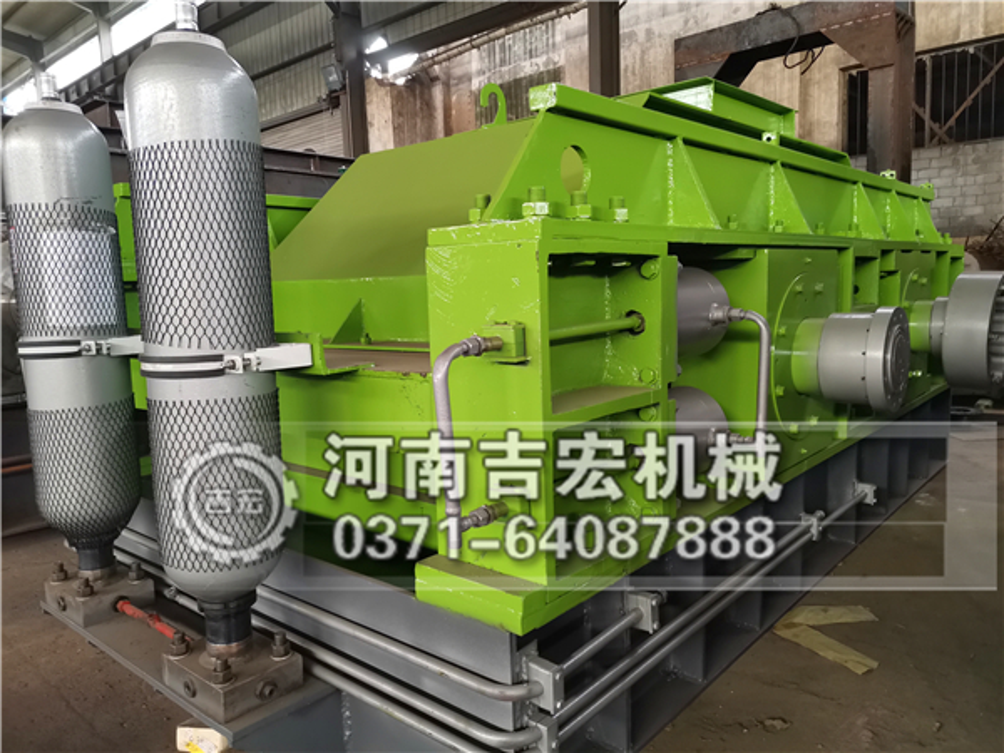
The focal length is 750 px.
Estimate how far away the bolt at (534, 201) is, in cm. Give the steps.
Edges: (535, 186), (535, 217)
True size ≈ 7.5 cm
Size in pixels = 217 − 186 = 31 px
Distance from the camera = focal length × true size / size in pixels = 750 × 7.5 / 31 = 181.5 cm
